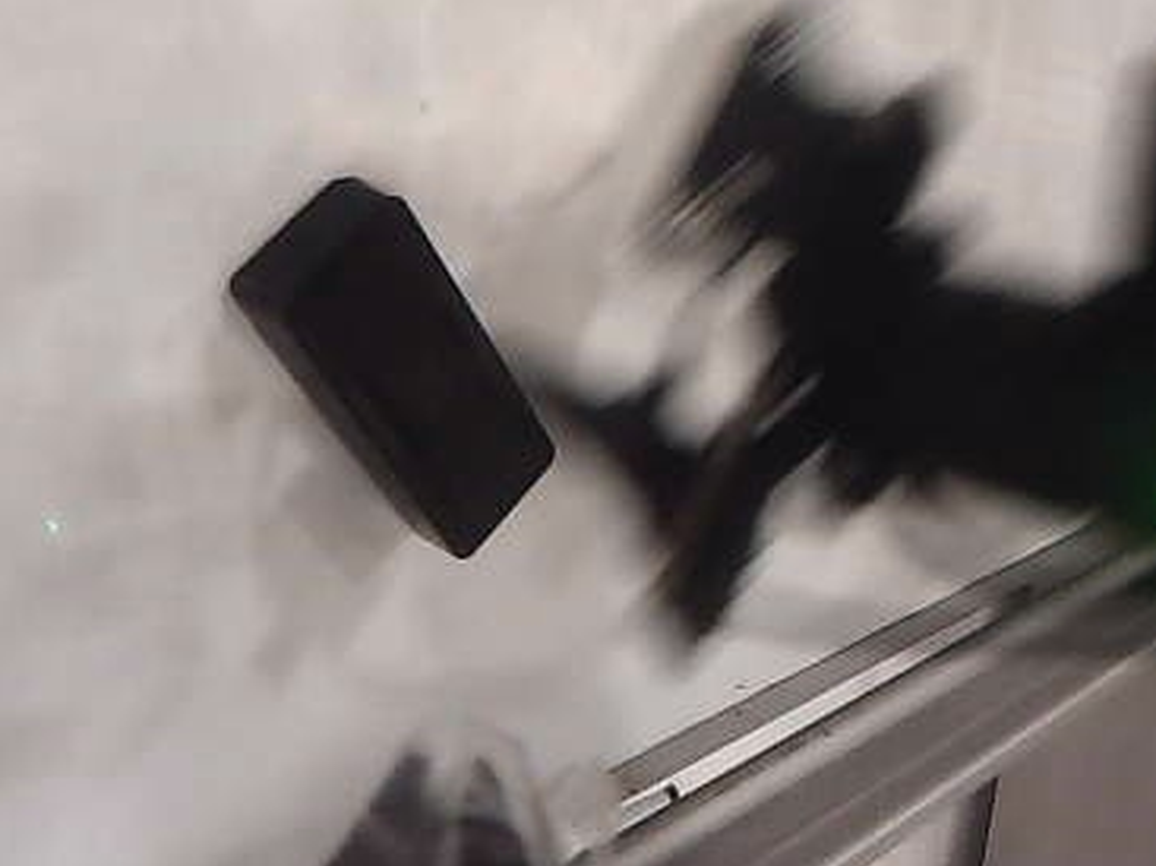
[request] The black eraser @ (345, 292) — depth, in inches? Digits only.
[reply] 16.3
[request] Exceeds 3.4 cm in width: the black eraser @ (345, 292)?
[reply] yes
